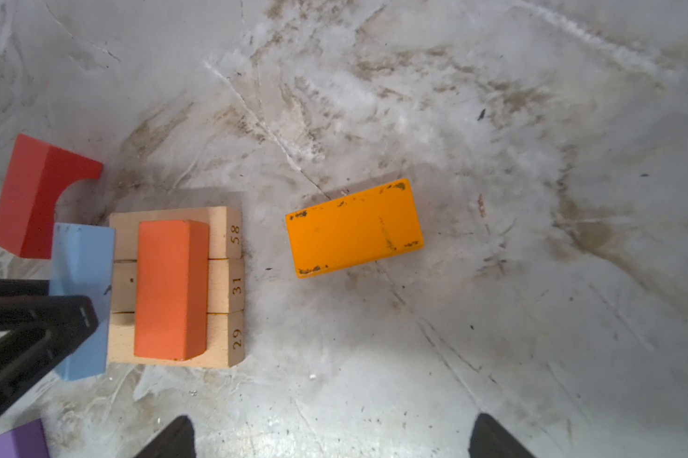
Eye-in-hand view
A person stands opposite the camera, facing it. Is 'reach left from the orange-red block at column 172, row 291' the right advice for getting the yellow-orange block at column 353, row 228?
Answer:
yes
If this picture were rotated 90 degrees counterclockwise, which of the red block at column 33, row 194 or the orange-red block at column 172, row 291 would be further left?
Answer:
the red block
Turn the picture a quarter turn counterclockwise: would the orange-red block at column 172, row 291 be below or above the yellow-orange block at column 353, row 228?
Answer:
below
